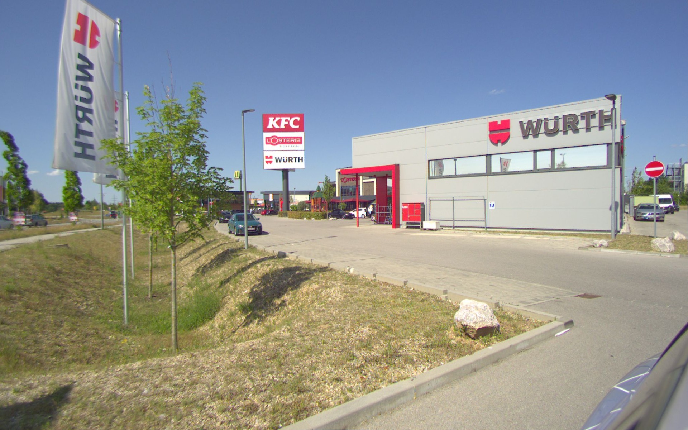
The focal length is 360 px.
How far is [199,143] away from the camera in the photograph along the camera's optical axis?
795 cm

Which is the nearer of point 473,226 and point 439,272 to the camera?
point 439,272

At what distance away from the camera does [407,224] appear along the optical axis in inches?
949

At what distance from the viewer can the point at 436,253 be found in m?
12.6

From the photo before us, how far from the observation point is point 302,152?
69515 millimetres

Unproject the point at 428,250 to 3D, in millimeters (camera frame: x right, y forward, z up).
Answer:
(3374, 13448, -1428)

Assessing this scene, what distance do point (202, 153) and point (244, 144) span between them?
24.9 ft

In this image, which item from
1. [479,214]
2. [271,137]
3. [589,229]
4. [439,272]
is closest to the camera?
[439,272]

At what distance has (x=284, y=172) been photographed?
70.7 meters

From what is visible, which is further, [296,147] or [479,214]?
[296,147]

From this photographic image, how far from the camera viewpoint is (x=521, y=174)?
20.2 meters

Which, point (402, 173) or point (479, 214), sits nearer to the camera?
point (479, 214)

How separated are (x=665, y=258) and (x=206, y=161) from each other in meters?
12.7

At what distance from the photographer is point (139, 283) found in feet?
48.6

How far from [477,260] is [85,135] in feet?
36.9

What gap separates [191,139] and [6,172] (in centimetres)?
2730

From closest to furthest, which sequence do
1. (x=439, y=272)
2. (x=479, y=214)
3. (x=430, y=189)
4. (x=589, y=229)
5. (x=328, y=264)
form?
1. (x=439, y=272)
2. (x=328, y=264)
3. (x=589, y=229)
4. (x=479, y=214)
5. (x=430, y=189)

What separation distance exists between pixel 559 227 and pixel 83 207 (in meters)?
41.3

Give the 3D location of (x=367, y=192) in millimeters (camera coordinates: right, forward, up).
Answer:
(5586, 69882, 3416)

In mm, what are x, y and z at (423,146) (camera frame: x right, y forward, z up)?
(5655, 23885, 4149)

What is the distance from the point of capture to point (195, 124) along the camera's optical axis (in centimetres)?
740

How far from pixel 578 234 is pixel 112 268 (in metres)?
21.2

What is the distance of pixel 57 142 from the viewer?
848 centimetres
